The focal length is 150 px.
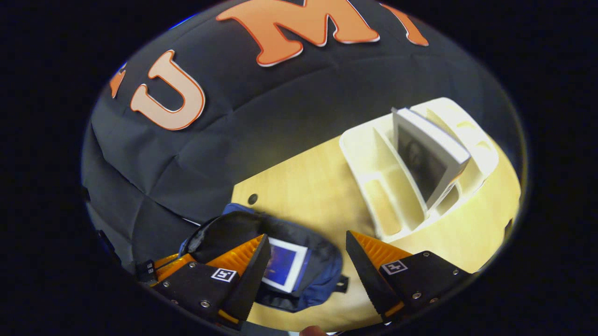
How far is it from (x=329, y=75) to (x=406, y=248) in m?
0.524

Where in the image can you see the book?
(284, 265)

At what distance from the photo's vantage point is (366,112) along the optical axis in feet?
1.453

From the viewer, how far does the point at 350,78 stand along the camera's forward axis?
323 millimetres

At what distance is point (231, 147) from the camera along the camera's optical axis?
1.618 ft

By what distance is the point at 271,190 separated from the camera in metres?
0.547

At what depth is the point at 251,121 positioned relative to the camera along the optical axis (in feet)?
1.369

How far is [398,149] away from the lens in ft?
0.770

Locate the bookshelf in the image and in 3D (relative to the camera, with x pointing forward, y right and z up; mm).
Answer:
(373, 158), at (345, 188, 38)

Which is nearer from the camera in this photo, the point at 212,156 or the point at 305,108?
the point at 305,108

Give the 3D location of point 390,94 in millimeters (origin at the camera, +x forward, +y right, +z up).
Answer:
(370, 306, 299)

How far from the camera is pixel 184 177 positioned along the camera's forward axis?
1.657 ft

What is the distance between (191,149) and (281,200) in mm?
408

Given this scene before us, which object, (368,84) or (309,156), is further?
(309,156)

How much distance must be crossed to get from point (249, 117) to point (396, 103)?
1.696ft

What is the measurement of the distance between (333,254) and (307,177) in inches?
11.62

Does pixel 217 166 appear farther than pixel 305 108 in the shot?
Yes

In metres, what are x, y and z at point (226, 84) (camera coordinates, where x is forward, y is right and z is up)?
(0.290, -0.193, 0.258)

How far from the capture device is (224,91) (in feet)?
1.006
